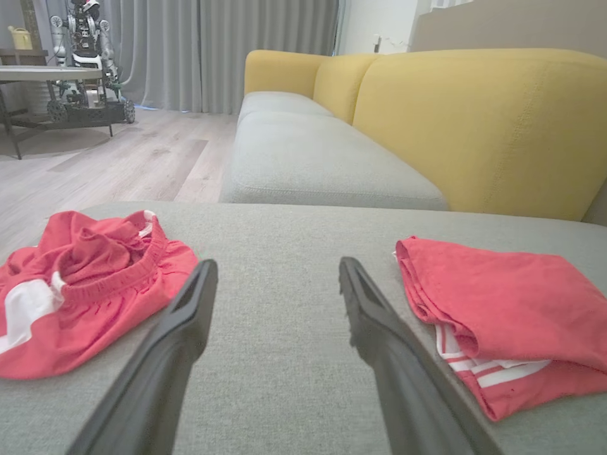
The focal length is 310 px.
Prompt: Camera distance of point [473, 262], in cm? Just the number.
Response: 34.1

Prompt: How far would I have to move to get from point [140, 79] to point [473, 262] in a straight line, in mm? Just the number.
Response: 3815

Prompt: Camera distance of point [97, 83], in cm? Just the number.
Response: 226.1

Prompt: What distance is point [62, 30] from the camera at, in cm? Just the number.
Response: 201.1

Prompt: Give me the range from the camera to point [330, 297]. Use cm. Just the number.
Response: 31.9

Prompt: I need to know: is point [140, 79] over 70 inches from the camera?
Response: yes

